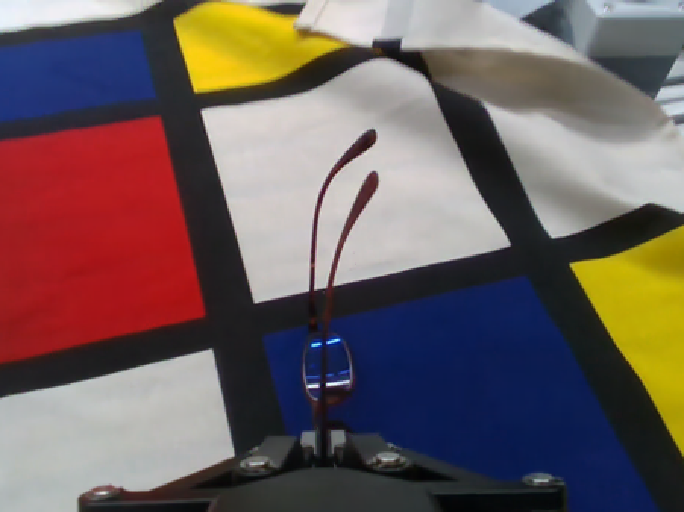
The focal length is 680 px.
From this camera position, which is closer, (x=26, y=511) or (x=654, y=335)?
(x=26, y=511)

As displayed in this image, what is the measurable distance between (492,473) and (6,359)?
0.248m

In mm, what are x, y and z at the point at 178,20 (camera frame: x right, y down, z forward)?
(-128, -184, 536)

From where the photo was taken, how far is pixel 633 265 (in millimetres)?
409

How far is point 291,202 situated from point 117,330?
13.1 centimetres

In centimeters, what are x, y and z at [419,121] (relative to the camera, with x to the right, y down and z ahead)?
(5.3, -9.2, 46.9)

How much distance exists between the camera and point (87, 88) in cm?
48.2

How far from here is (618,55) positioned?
1.574ft

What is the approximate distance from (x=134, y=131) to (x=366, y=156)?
15.6 cm

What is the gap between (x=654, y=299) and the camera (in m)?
0.395

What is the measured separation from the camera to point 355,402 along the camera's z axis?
346 mm

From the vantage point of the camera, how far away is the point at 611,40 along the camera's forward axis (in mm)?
469

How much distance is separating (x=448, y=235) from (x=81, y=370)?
22.0cm

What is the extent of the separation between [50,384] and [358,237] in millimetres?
186

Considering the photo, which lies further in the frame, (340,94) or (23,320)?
(340,94)

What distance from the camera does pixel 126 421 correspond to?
33.3 cm

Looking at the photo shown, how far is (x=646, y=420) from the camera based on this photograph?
348 millimetres

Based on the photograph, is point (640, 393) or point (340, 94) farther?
point (340, 94)

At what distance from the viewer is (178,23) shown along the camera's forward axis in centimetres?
53.5

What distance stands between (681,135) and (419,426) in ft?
0.947

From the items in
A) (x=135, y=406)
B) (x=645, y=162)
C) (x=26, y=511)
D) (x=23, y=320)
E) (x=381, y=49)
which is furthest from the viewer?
(x=381, y=49)

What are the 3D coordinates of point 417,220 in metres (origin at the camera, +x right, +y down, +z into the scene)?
(0.047, -0.022, 0.422)

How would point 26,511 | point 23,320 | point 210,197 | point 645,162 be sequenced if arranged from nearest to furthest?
point 26,511 → point 23,320 → point 210,197 → point 645,162
